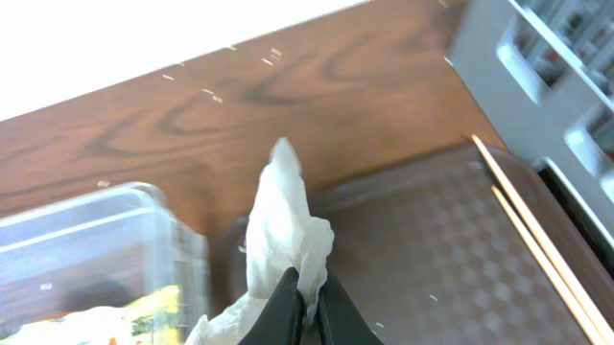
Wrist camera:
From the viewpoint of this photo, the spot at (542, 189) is 26.5cm away.
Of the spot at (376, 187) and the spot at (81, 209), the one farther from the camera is the spot at (376, 187).
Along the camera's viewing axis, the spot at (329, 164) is 31.8cm out.
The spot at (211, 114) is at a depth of 36.5cm.
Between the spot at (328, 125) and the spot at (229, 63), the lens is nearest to the spot at (328, 125).
